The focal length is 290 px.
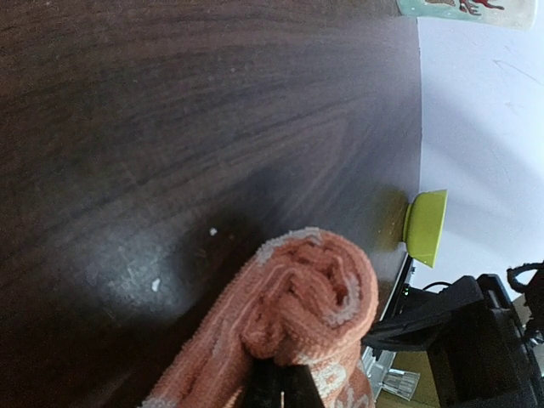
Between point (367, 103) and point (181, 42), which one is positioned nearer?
point (181, 42)

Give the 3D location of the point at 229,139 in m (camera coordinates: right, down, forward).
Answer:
(-0.013, -0.020, 0.076)

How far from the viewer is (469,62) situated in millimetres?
351

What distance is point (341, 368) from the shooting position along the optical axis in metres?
0.099

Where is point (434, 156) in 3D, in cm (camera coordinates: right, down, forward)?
(27.9, -10.0, 45.7)

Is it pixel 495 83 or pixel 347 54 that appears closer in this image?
pixel 347 54

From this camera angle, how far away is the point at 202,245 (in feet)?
0.243

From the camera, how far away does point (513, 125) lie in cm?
35.6

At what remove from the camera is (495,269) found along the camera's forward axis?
0.483 meters

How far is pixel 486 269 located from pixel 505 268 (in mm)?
44

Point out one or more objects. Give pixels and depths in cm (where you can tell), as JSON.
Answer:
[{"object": "cup", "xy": [459, 7]}, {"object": "orange towel", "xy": [298, 297], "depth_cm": 8.3}]

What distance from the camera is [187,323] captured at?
0.239ft

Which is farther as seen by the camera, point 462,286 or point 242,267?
point 462,286

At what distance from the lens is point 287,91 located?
0.094m

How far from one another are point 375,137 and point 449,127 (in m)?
0.337

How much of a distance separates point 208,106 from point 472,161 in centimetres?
51.3

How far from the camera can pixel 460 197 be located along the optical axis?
46.5 cm
